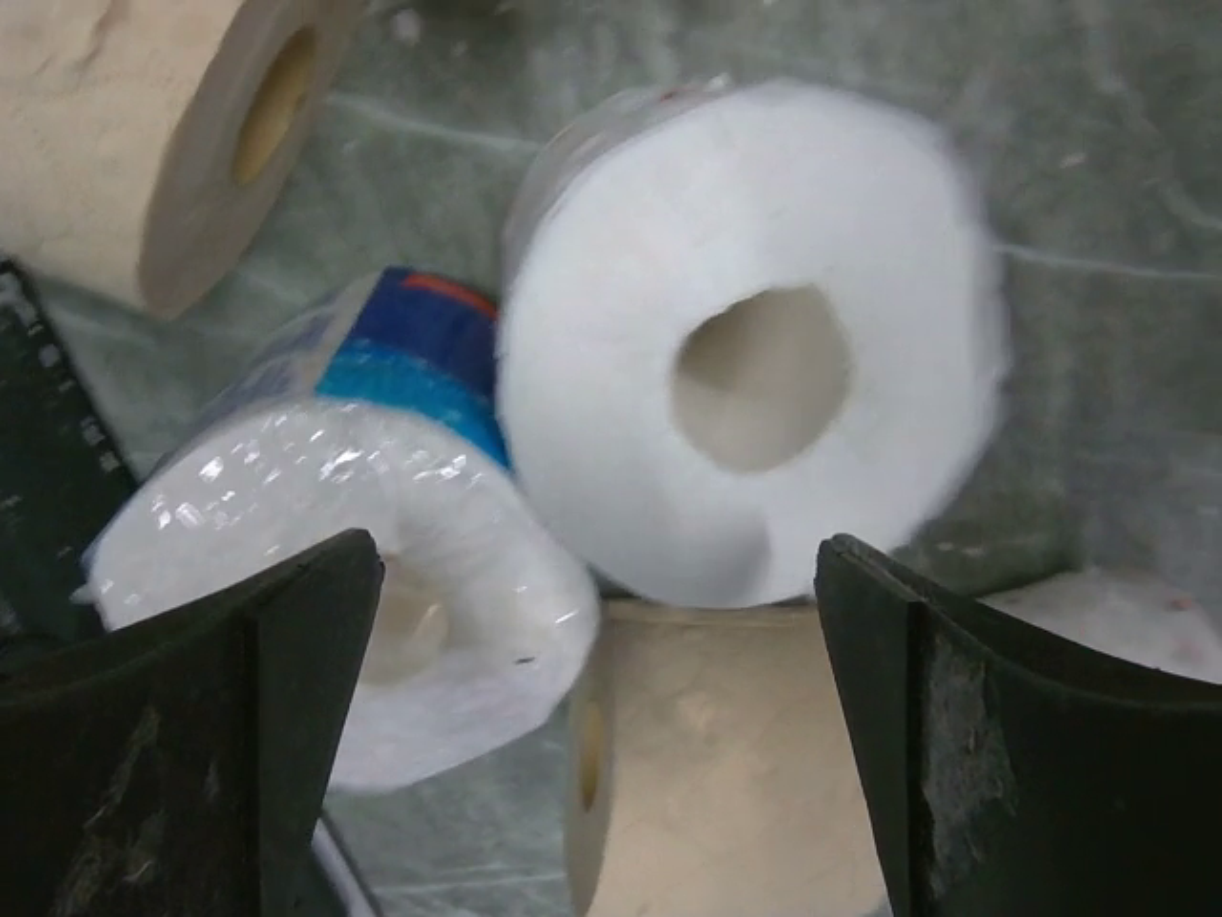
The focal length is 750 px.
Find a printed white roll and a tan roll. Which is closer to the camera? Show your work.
Printed white roll: pixel (753, 344), depth ≈ 16.1 cm
Tan roll: pixel (718, 807), depth ≈ 23.9 cm
Comparison: 16.1 < 23.9
Answer: printed white roll
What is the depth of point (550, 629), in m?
0.177
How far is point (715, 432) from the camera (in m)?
0.162
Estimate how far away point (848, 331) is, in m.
0.151
